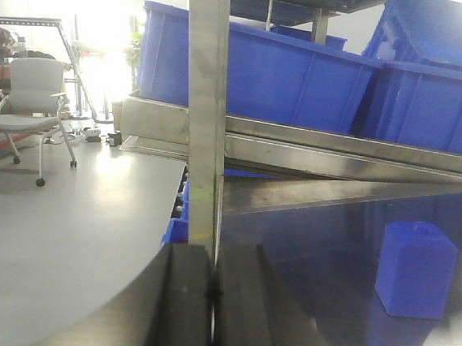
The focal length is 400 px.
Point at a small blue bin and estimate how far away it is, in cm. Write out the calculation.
Location: (417, 261)
Edge pixels: (409, 316), (424, 222)
Apparent size = √((424 − 409)² + (316 − 222)²) = 95 px
Actual size ≈ 8.1 cm
Depth = focal length × actual size / apparent size = 400 × 8.1 / 95 = 34.1 cm
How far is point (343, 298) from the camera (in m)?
0.366
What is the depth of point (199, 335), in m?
0.080
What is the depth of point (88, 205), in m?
2.330
